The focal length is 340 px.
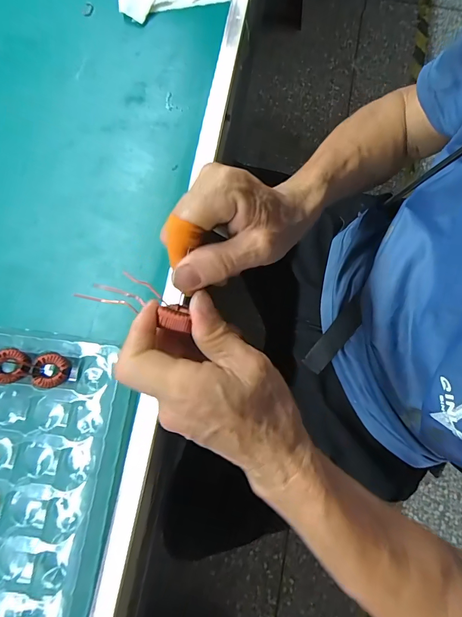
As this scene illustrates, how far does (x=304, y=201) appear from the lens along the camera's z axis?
256mm

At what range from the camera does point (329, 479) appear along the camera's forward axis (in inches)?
9.15

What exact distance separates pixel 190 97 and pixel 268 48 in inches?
40.24

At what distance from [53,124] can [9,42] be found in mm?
116

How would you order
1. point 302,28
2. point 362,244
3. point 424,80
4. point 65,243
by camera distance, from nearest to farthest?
1. point 424,80
2. point 65,243
3. point 362,244
4. point 302,28

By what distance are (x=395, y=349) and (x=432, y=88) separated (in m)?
0.238

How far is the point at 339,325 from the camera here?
1.258 ft

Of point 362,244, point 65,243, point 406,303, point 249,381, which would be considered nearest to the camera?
point 249,381

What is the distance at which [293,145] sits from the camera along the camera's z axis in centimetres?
107.5

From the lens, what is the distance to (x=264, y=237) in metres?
0.214

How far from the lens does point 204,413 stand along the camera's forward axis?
0.652ft

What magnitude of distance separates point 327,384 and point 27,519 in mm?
309

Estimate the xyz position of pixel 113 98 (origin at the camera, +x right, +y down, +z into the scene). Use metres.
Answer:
(-0.117, -0.219, 0.352)

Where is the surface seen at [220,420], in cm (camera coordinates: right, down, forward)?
(-0.2, 5.8, 20.1)

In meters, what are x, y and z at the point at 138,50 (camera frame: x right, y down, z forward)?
(-0.095, -0.276, 0.352)

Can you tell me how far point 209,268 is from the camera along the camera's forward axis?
20.9cm

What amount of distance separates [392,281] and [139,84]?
0.327m

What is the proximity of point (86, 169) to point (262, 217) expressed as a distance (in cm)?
22.1

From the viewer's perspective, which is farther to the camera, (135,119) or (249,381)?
(135,119)

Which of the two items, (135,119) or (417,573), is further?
(135,119)

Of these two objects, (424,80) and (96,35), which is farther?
(96,35)

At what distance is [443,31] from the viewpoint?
1015mm

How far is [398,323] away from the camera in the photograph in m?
0.320
